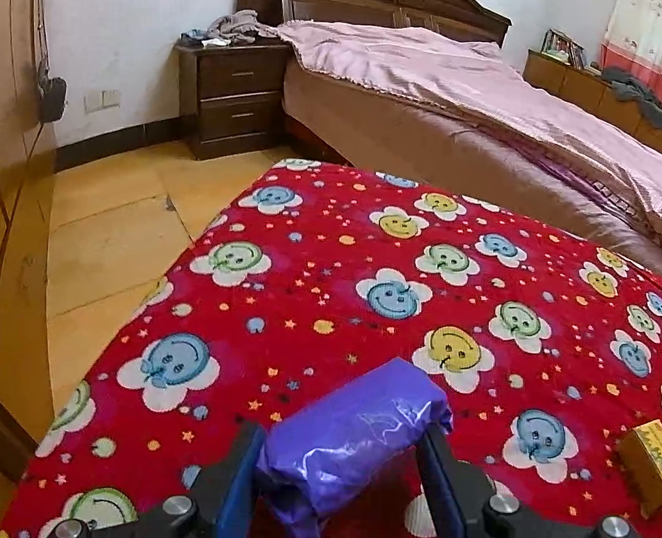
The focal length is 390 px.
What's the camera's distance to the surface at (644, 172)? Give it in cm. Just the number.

92.4

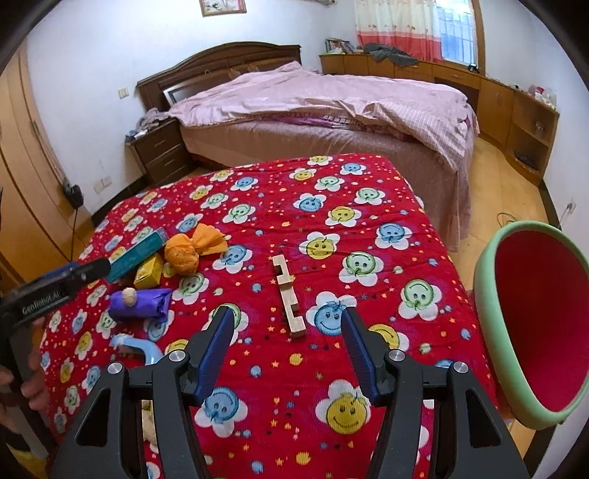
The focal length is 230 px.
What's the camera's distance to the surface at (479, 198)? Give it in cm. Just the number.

104.0

